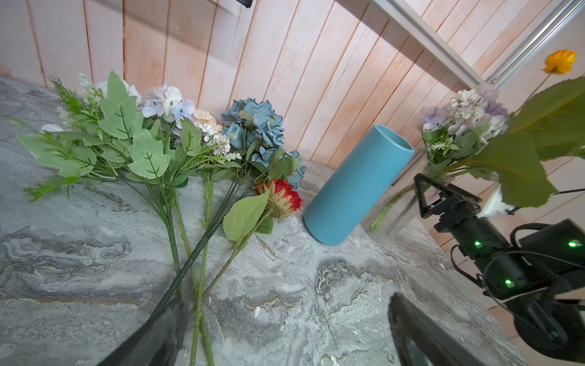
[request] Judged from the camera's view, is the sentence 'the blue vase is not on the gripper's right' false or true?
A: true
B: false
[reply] B
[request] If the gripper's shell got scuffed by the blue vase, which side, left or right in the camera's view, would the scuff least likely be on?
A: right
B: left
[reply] B
